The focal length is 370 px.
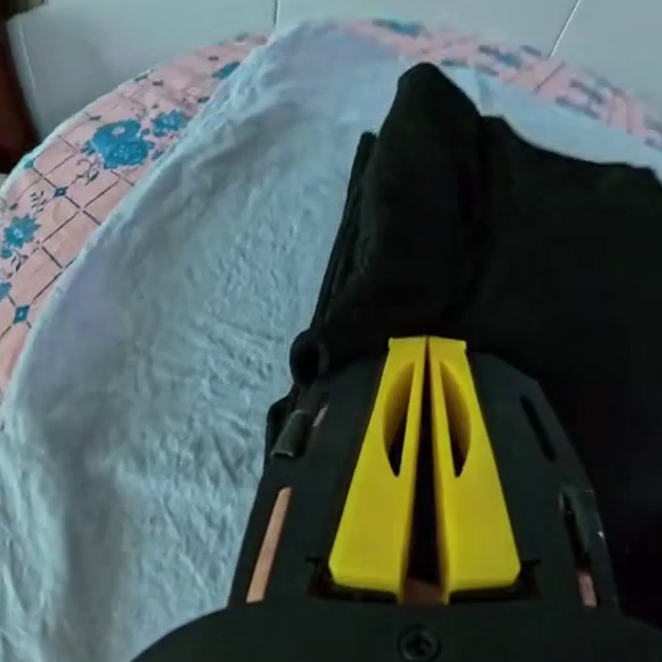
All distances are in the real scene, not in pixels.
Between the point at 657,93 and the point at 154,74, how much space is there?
3.722 ft

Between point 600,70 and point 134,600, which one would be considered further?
point 600,70

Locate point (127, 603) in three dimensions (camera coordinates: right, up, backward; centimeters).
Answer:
(-10.8, -12.7, -14.3)

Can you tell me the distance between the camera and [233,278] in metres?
0.24

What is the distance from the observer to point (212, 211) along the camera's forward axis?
26.7cm

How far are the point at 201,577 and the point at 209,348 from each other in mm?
122

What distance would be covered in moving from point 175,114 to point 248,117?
102 millimetres

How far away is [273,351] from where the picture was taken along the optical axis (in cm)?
21.9

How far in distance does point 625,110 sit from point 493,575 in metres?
0.93

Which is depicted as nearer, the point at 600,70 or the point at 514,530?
the point at 514,530

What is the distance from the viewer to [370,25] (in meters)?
0.54

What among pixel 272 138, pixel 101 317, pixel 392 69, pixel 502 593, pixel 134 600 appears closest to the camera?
pixel 502 593

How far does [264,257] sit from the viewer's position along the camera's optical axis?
0.25m

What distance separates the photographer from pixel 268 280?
0.800 ft

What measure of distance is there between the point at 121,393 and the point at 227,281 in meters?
0.09

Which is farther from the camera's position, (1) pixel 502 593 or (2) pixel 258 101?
(2) pixel 258 101

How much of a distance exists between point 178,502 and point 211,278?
0.444 ft

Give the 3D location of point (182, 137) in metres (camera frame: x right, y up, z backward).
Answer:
(-0.137, 0.166, -0.297)

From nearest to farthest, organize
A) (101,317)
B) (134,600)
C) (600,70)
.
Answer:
(134,600)
(101,317)
(600,70)

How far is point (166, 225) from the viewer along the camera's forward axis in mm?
249

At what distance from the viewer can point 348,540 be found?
0.06 meters

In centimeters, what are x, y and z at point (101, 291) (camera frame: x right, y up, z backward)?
(-14.3, 2.5, -21.3)

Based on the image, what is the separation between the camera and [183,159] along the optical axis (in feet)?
0.90
